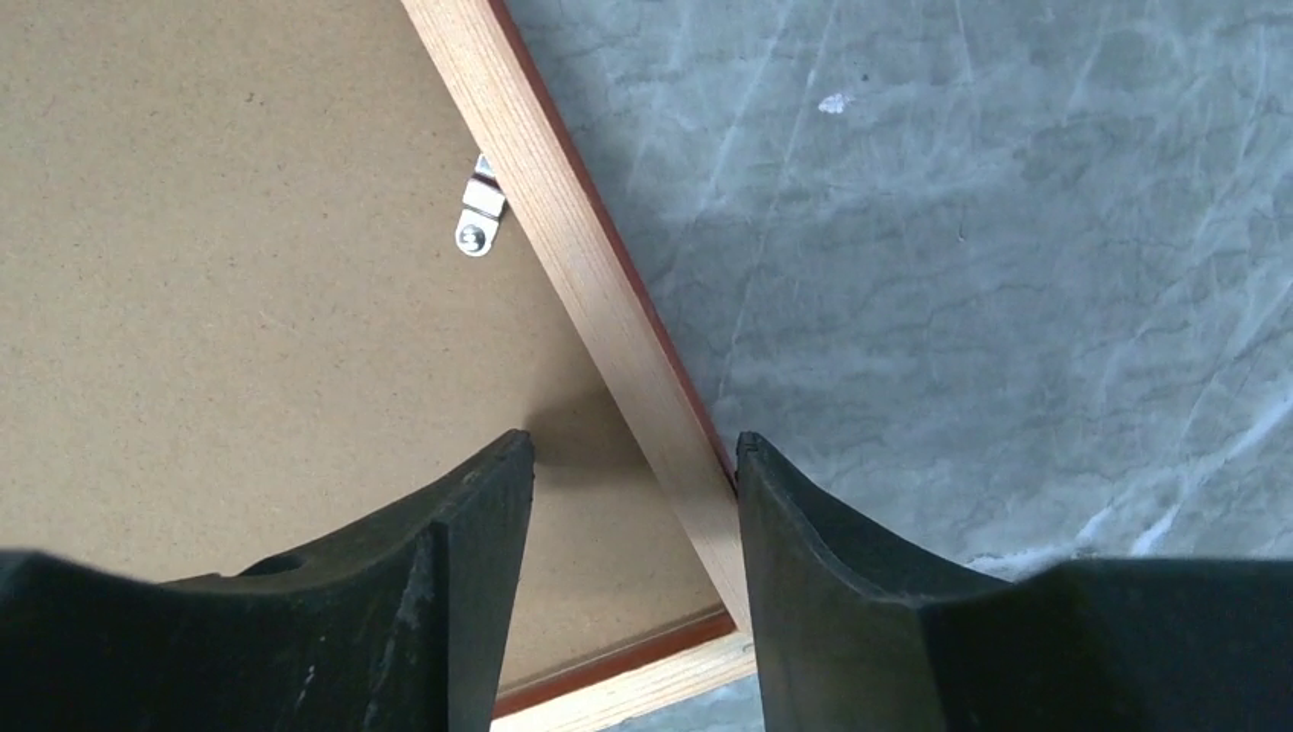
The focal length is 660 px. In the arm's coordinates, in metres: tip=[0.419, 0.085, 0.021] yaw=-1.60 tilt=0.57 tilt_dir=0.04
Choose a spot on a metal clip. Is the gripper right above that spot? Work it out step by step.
Metal clip: at (482, 197)
Going straight down, the gripper lands at: (633, 446)
Error right in the image ~ -0.031 m
Error up in the image ~ 0.054 m
Image right, in the arm's axes = (cos(yaw), sin(yaw)) = (cos(-1.60), sin(-1.60)) = (-0.029, -1.000)
Image up, in the arm's axes = (-sin(yaw), cos(yaw)) = (1.000, -0.029)
Move = error right * image right + error up * image up = -0.031 * (-0.029, -1.000) + 0.054 * (1.000, -0.029) = (0.055, 0.029) m
New position = tip + move = (0.419, 0.085) + (0.055, 0.029) = (0.474, 0.114) m
Distance to move = sqrt(0.055**2 + 0.029**2) = 0.062 m
Lined up (within 0.02 m)? 0.062 >= 0.02, so no
